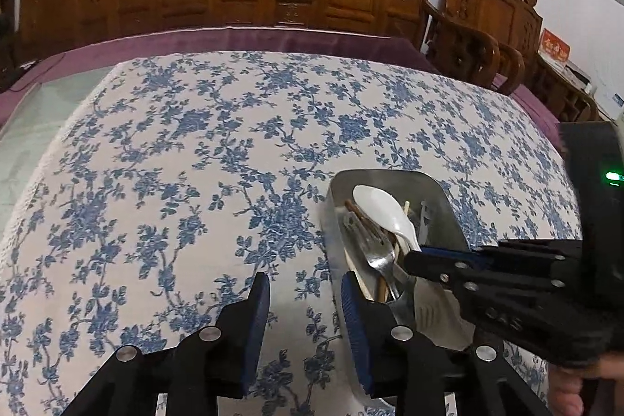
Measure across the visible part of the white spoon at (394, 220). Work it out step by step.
Real size ≈ 6.8 cm
Edges: (358, 185), (418, 244)
Apparent size = √((418 − 358)² + (244 − 185)²) = 84 px
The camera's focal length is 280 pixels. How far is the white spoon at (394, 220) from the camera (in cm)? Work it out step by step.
Distance = focal length × real size / apparent size = 280 × 6.8 / 84 = 22.7 cm
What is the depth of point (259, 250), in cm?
26.1
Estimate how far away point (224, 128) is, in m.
0.36
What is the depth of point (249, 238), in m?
0.27
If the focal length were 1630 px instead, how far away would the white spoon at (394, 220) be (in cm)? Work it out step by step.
Distance = focal length × real size / apparent size = 1630 × 6.8 / 84 = 132.0 cm
